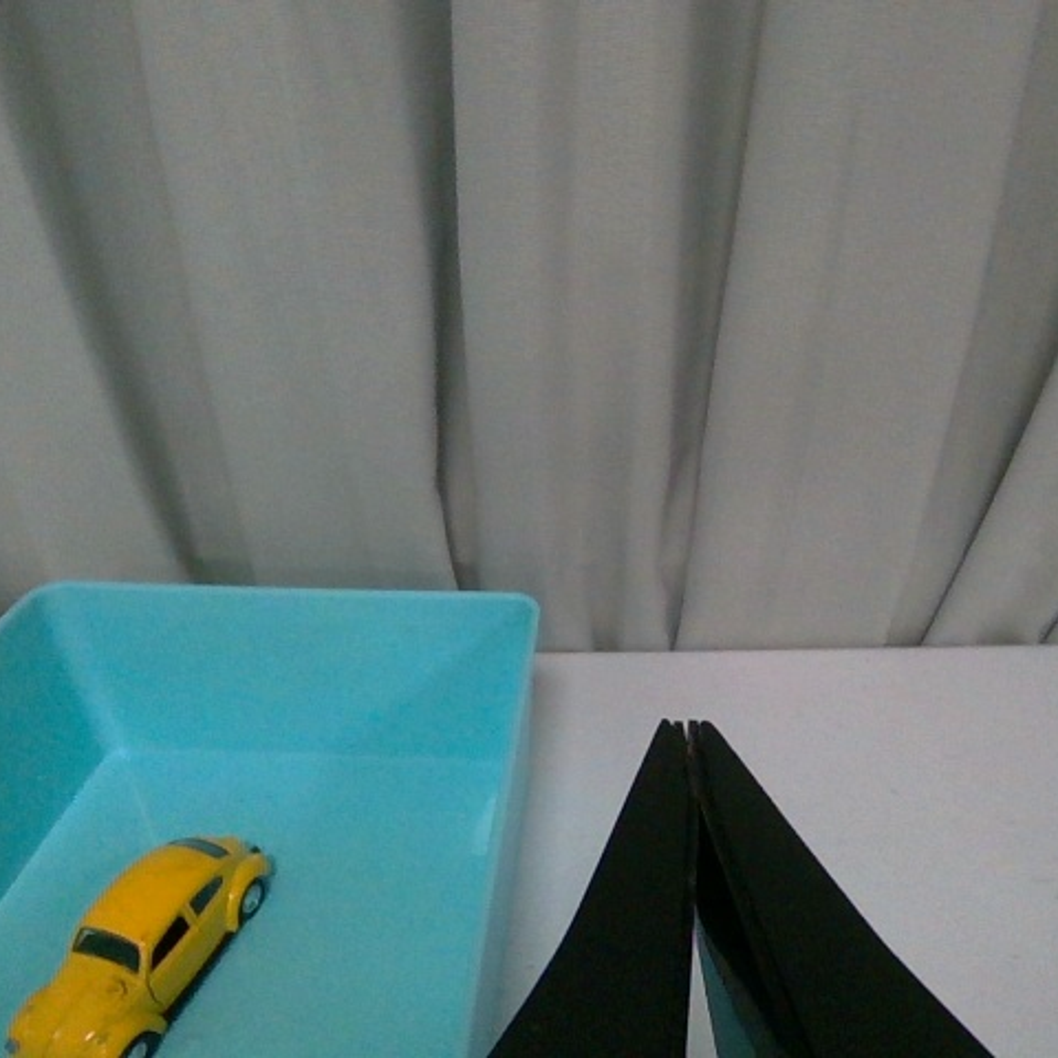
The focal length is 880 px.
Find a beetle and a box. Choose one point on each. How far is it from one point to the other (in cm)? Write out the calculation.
Beetle: at (142, 975), depth ≈ 31.4 cm
Box: at (514, 730), depth ≈ 32.7 cm
Offset in the image plane ≈ 15.9 cm
Depth offset = 32.7 - 31.4 = 1.3 cm
Total distance = √(offset in the image plane² + depth offset²) = √(15.9² + 1.3²) = 16.0 cm
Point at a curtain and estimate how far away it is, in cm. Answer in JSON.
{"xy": [591, 309], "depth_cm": 40.6}
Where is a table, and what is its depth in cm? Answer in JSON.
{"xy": [1032, 818], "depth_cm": 43.5}
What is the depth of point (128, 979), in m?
0.313
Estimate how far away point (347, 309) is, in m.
0.396
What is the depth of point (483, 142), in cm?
35.6
